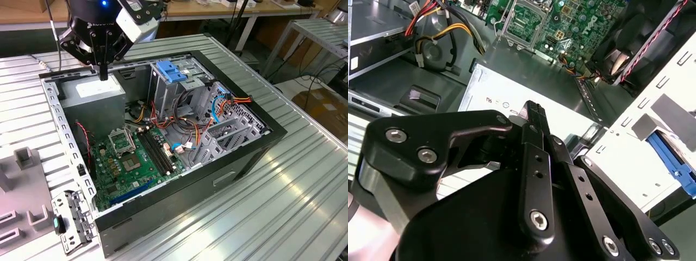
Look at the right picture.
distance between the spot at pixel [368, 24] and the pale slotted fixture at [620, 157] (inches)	18.4
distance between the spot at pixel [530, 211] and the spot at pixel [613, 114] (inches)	7.9
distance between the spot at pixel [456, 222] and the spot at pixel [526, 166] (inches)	1.3
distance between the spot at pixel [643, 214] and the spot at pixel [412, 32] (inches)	12.5
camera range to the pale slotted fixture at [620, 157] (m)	0.448
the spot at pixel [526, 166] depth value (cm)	8.5
